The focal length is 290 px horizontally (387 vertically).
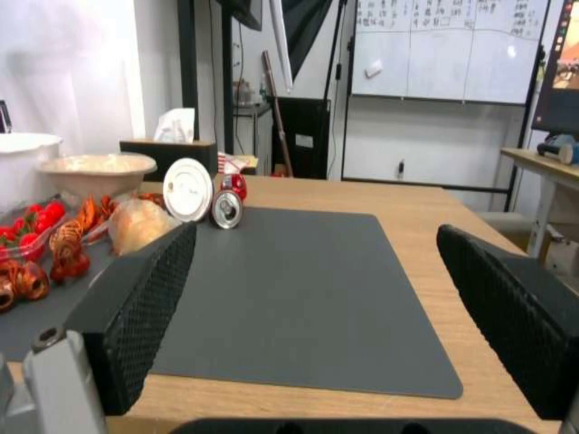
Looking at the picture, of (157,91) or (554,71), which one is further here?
(554,71)

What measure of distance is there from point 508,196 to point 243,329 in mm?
3116

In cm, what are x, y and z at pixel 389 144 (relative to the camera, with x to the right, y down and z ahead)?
(97.4, -54.9, 291.6)

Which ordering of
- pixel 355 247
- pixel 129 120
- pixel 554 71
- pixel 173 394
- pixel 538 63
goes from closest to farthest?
pixel 173 394
pixel 355 247
pixel 129 120
pixel 554 71
pixel 538 63

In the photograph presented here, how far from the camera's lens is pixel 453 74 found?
2386 mm

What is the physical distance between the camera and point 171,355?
278 millimetres

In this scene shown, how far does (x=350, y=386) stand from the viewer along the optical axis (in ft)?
0.837

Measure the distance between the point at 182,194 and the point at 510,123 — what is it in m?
3.261

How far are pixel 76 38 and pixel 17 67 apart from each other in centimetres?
19.2

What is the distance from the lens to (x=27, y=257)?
15.16 inches

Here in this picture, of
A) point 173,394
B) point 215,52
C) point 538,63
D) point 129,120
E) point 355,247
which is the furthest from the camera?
point 538,63

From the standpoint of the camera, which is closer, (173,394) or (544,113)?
(173,394)

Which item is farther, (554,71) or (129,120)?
(554,71)

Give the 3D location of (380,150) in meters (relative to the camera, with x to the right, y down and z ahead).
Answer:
(0.894, -0.511, 2.933)

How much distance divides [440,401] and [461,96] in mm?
2685

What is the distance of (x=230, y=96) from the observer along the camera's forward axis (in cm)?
140.6

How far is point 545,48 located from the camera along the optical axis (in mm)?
2310

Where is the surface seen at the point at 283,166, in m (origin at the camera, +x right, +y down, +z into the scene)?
(-0.076, -0.384, 2.905)

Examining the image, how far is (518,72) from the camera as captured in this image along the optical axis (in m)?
2.364

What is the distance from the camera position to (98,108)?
0.787 meters

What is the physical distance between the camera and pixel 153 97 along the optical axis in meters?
0.877

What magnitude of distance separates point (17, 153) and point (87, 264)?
30.6cm

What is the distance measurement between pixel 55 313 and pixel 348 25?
265.5 centimetres
